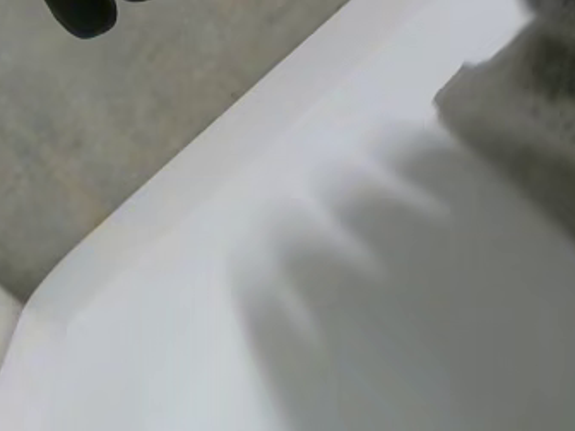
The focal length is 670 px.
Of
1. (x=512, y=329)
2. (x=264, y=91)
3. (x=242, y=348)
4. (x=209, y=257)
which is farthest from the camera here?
(x=264, y=91)

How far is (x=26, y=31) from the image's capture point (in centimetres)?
48.5

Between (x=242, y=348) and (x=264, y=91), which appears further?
(x=264, y=91)

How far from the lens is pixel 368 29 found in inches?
16.18

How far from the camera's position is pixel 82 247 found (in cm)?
52.3

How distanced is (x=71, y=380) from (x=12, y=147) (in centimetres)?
24.5

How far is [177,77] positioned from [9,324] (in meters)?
0.21

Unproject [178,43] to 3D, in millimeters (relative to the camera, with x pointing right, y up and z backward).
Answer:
(-81, 130, -507)

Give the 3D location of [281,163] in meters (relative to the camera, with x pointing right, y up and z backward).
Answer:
(-0.003, 0.026, -0.333)

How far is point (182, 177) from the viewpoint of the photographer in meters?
0.46

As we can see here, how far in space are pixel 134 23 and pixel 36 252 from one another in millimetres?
192

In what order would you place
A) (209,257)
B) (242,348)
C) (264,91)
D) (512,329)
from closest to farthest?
1. (512,329)
2. (242,348)
3. (209,257)
4. (264,91)

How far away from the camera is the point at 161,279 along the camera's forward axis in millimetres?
335

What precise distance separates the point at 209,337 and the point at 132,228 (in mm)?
216

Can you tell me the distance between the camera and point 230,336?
24.2 cm

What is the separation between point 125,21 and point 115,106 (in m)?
0.06

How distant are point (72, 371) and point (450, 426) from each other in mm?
237

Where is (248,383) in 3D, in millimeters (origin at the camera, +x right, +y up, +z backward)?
(-11, -52, -211)

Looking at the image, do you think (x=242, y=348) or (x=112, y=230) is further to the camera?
(x=112, y=230)

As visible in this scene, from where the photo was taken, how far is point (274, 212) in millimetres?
294

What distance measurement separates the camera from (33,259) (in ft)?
1.77

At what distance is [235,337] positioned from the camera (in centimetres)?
23.9
